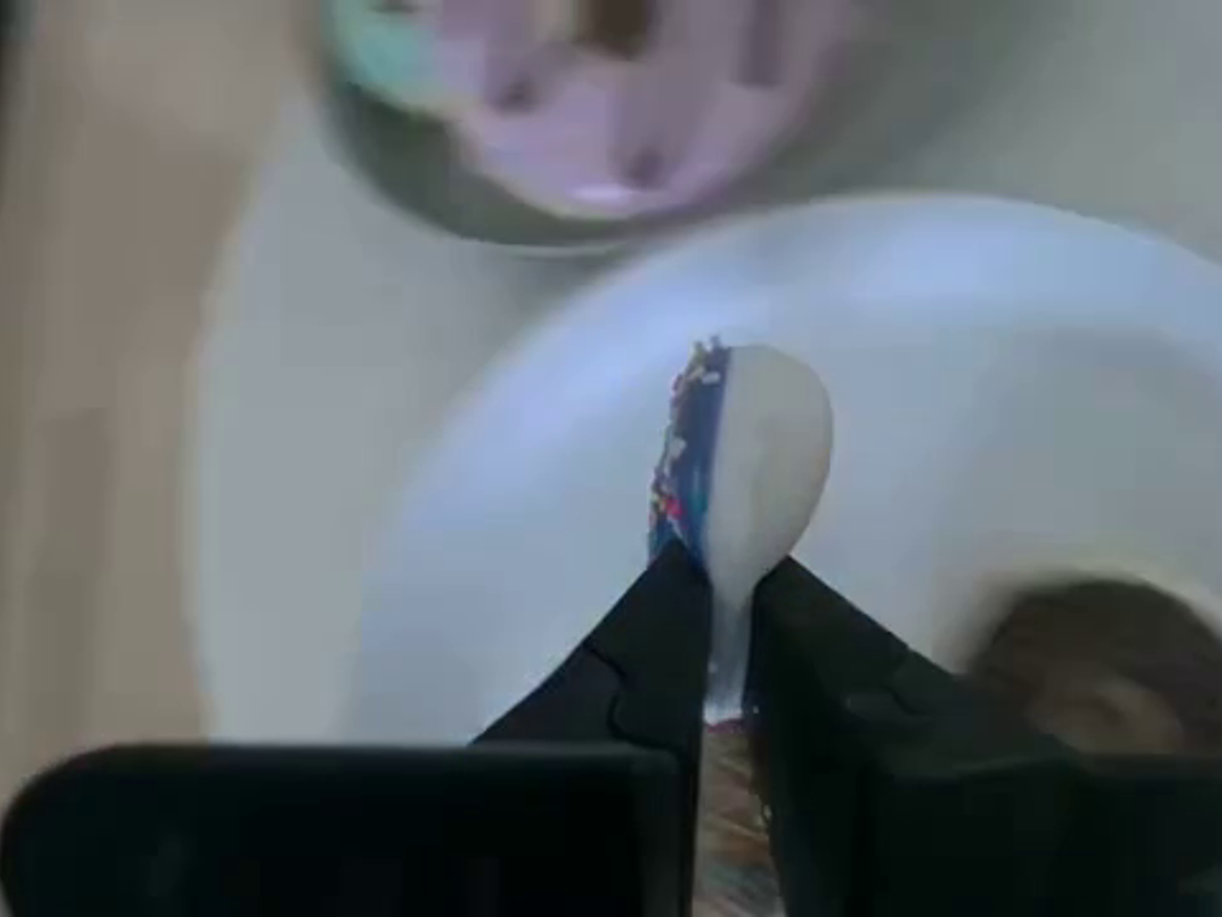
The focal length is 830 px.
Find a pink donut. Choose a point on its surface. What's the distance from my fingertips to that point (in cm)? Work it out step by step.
Where the fingertips would meet: pixel (724, 592), depth ≈ 10.9 cm
Pink donut: pixel (632, 100), depth ≈ 15.9 cm
Forward = object depth − fingertip depth = 15.9 − 10.9 = 5.0 cm
Right of the fingertips ≈ -1.3 cm
Down from the fingertips ≈ -8.6 cm
Distance = √(forward² + right² + down²) = √(5.0² + (-1.3)² + (-8.6)²) = 10.0 cm
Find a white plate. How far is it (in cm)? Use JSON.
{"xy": [1108, 411], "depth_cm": 13.9}
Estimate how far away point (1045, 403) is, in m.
0.14
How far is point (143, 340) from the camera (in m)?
0.26
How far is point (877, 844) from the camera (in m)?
0.06
